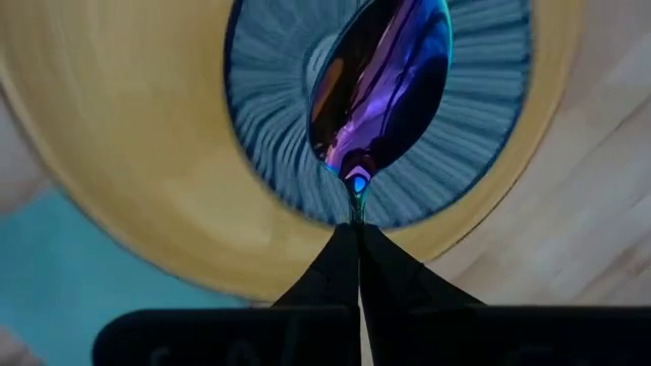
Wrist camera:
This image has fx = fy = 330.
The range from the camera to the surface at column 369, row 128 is 106 millimetres.
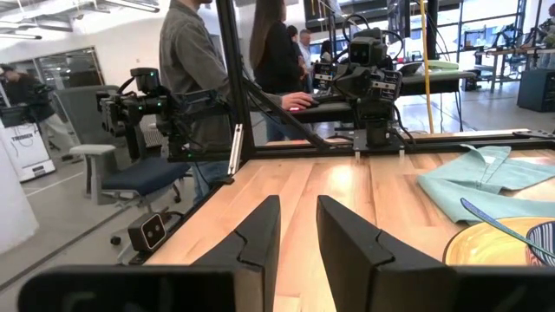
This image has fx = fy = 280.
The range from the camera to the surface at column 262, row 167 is 764 millimetres.
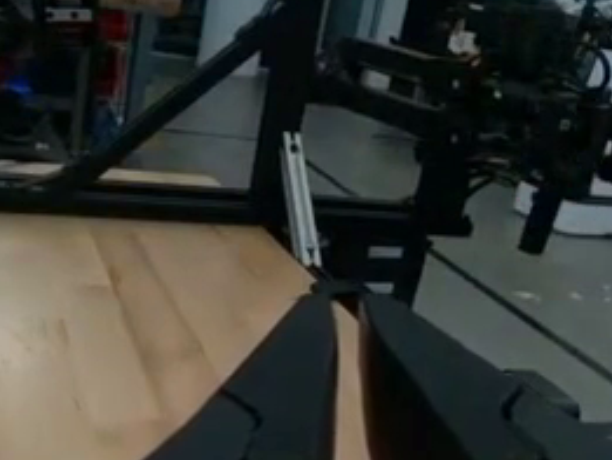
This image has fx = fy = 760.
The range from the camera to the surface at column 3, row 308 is 530 millimetres.
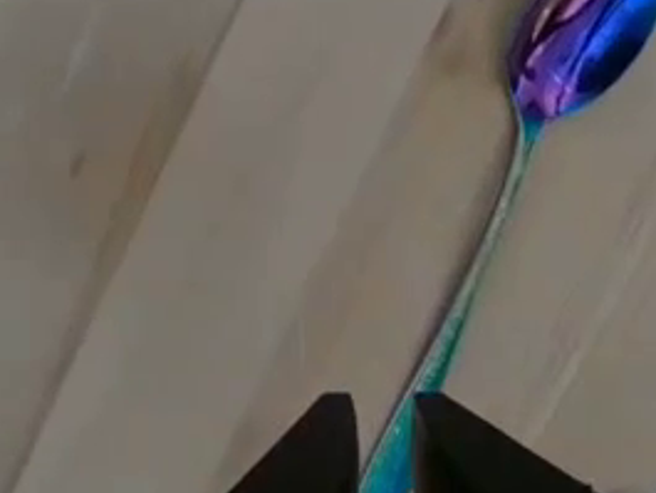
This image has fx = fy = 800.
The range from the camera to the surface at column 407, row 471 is 234 millimetres.
